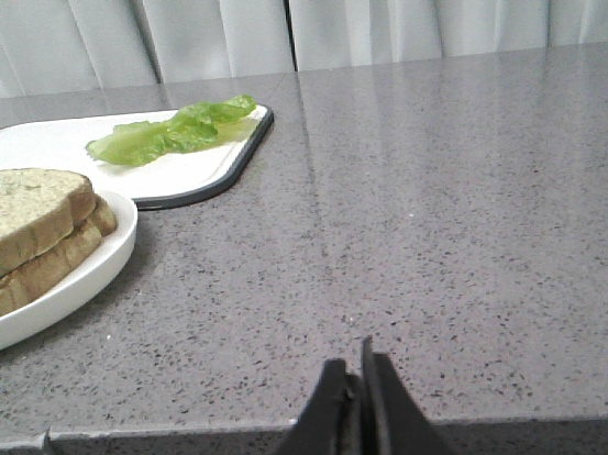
Query: how far do the fingers have to go forward to get to the bread located at (45, 202)
Answer in a sentence.
Result: In the pointing direction, the distance still to close between the jaws and the bread located at (45, 202) is 19.7 cm.
Query: Does the bread located at (45, 202) lie on the left-hand or right-hand side of the gripper? Answer in a sentence.
Result: Compared with the jaws, the bread located at (45, 202) is off to the left.
